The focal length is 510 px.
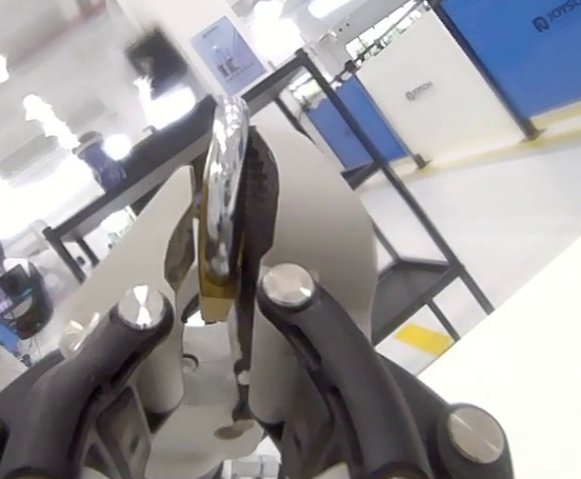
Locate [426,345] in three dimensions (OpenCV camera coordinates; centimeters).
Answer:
(55.6, 43.8, 225.6)

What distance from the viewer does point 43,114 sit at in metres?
6.169

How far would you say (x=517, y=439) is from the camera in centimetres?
47.5

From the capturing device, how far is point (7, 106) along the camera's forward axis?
233.55 inches

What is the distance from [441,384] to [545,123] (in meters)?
2.943

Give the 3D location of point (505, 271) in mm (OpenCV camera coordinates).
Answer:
(883, 126, 2237)

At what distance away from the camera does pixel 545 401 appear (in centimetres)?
49.1

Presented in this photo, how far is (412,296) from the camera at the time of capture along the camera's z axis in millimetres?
1425

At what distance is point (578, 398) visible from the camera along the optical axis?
0.468 metres

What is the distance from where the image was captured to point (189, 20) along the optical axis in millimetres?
3903

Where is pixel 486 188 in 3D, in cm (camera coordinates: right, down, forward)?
(114.5, -30.4, 311.5)

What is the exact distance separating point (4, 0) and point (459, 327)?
516.3cm

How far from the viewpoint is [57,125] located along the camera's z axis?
20.682 ft

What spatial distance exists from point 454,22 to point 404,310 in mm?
2370

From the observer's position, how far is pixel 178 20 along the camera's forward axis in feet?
12.707

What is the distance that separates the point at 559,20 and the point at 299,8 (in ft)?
17.138
